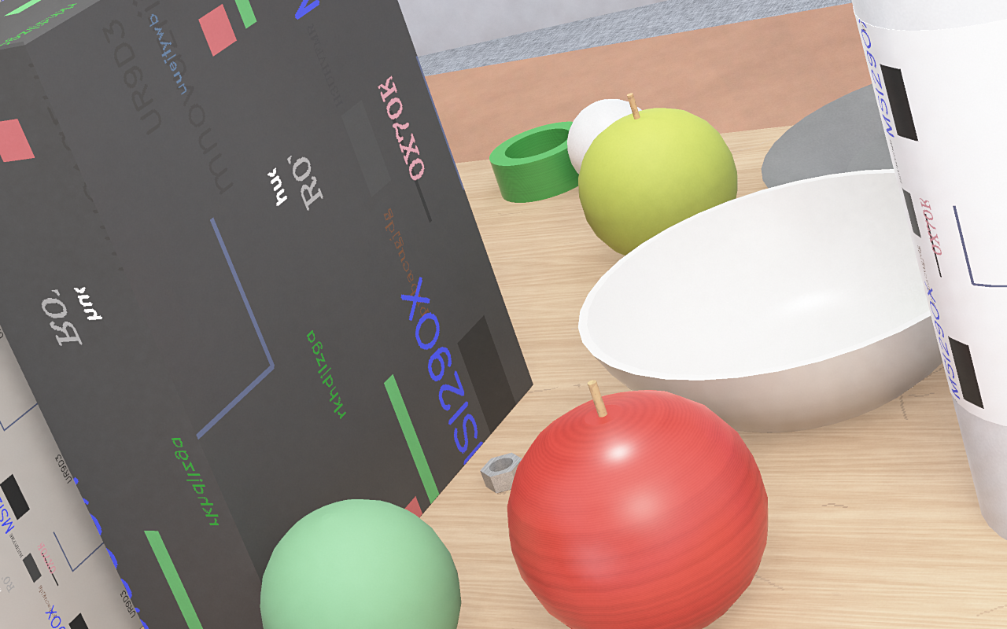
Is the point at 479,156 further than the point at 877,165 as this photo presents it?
Yes

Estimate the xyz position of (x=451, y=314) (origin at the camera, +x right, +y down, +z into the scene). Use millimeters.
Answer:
(-18, 0, 645)

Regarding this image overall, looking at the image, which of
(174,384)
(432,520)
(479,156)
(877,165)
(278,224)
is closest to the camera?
(174,384)

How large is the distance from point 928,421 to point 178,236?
0.23 m

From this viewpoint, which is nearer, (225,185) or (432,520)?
(225,185)

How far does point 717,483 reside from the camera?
19.23 inches

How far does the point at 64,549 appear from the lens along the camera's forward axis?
0.59 m

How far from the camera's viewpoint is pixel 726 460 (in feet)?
1.62

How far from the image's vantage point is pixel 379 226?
61.4 cm

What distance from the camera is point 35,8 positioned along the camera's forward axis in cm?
52.9

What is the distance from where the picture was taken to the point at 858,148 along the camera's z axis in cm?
78.1

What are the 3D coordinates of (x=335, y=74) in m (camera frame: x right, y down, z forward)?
(-0.054, -0.077, 0.599)

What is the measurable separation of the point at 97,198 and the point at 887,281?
280 millimetres

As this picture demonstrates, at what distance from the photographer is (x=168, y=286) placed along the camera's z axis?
530 mm

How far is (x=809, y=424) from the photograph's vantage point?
57.5 centimetres

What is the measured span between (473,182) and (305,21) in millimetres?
328

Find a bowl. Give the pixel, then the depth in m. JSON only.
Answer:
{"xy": [773, 307], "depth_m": 0.661}

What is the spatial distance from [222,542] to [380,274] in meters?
0.11
